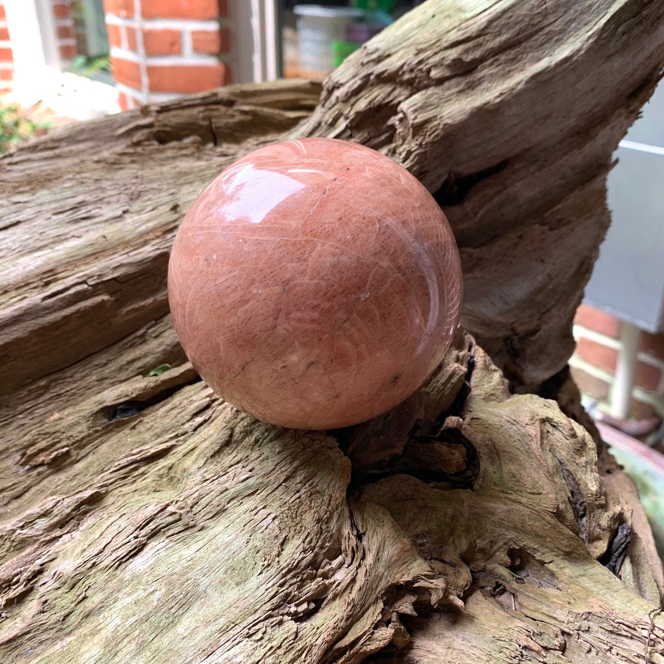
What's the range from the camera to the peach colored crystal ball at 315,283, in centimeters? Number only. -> 27.1
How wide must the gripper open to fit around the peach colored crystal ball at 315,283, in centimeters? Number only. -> 9.0
